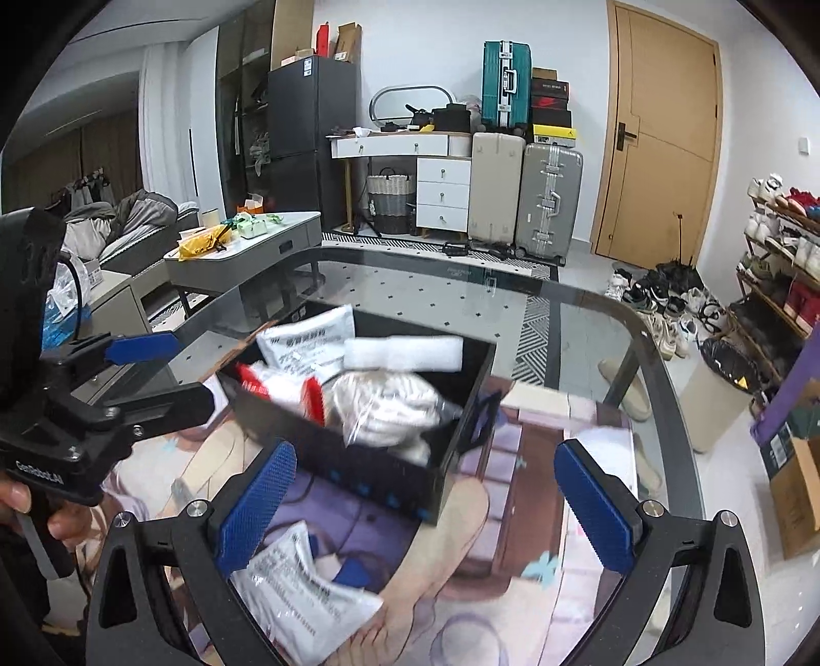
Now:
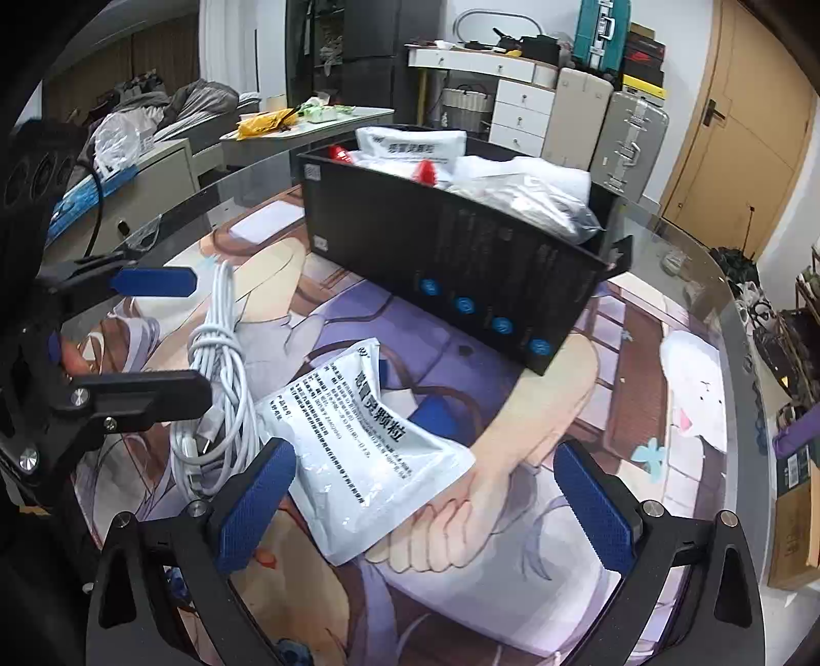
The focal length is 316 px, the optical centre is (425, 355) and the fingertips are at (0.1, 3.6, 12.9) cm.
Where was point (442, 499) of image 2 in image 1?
[367, 626]
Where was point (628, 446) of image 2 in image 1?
[518, 566]
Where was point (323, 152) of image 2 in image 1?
[231, 368]
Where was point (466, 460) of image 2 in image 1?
[376, 604]
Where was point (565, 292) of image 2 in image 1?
[420, 488]
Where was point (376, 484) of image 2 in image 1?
[321, 622]
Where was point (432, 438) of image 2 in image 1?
[349, 593]
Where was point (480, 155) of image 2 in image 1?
[364, 330]
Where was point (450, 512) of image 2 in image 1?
[374, 633]
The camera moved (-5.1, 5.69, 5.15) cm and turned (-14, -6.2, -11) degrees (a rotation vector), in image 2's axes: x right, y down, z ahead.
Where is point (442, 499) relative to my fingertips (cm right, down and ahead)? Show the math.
Same point in image 1: (367, 626)
Lens distortion: too large to triangulate
Estimated depth ≈ 11.7 cm
Right of the camera ≈ 0.7 cm
Down from the camera ≈ 5.8 cm
From the fingertips = (right, down, depth) − fingertips = (0.7, 5.8, 11.7) − (0.1, 3.6, 12.9) = (0.6, 2.2, -1.2) cm
Would the fingertips close on that exact spot? maybe
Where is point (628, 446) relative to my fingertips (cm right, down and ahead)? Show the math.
Same point in image 1: (518, 566)
Lens distortion: too large to triangulate
Estimated depth ≈ 13.6 cm
Right of the camera ≈ 10.7 cm
Down from the camera ≈ 4.8 cm
From the fingertips = (right, down, depth) − fingertips = (10.7, 4.8, 13.6) − (0.1, 3.6, 12.9) = (10.6, 1.2, 0.7) cm
Would the fingertips close on that exact spot? no
